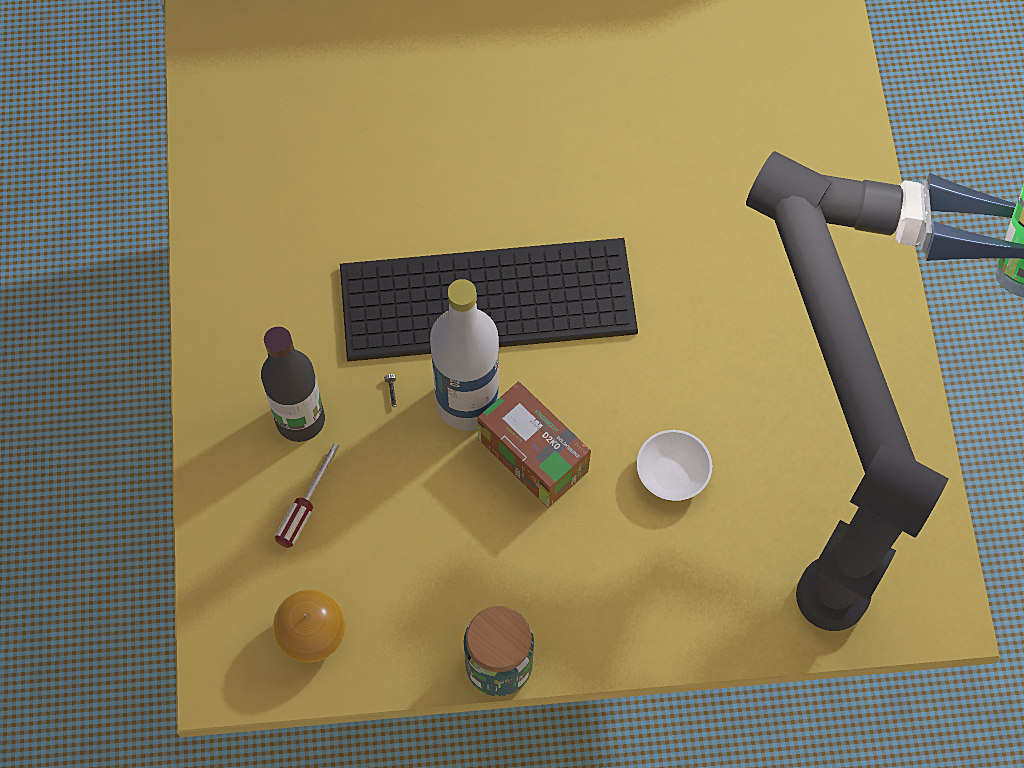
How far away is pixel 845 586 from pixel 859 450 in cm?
29.4

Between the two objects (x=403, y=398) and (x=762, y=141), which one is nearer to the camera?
(x=403, y=398)

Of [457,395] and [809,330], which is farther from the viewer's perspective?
[809,330]

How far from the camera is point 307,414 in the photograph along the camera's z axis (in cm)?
203.1

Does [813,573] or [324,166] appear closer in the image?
[813,573]

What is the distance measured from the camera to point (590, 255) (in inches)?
85.89

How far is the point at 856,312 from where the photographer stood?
1.697m

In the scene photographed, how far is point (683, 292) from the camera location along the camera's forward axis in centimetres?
217.8

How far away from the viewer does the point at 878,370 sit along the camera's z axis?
1662mm

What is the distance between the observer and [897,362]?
2142mm

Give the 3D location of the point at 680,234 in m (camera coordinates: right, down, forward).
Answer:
(0.213, -0.189, 2.210)

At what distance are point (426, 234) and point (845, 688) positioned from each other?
3.430ft

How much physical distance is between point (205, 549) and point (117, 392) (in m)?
0.933

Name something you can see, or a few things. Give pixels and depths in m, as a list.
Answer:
- jar [498, 651]: 1.875 m
- bowl [674, 465]: 2.083 m

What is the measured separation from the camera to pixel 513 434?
2.023 metres

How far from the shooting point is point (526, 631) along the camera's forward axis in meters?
1.884

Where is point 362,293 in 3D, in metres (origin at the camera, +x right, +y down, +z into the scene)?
(-0.185, -0.112, 2.159)

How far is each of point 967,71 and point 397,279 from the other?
4.784ft
